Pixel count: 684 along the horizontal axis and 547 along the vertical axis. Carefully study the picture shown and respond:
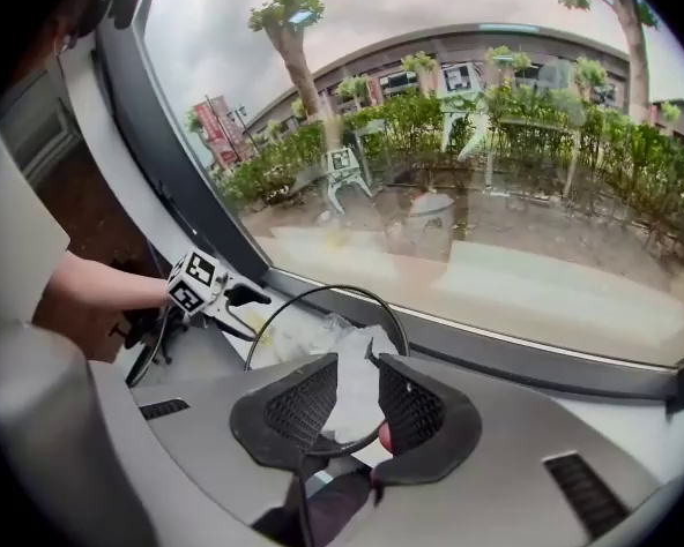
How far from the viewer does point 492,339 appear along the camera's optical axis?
28.5cm

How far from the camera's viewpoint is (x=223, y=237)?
1.911 ft

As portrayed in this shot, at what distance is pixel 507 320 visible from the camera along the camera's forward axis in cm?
29.4

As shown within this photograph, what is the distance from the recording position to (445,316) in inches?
14.14

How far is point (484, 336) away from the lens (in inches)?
11.68

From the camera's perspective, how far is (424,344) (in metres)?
0.34

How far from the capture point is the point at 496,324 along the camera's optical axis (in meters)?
0.30

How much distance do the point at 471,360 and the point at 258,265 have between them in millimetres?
772

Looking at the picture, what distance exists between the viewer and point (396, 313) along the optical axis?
1.341ft

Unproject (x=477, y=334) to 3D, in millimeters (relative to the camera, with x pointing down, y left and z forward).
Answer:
(133, -290, 306)

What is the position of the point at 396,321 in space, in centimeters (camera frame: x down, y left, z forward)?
(10.9, -12.3, 37.6)

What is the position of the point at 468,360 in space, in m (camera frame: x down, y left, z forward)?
(0.177, -0.251, 0.280)

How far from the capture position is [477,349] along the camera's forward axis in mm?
286
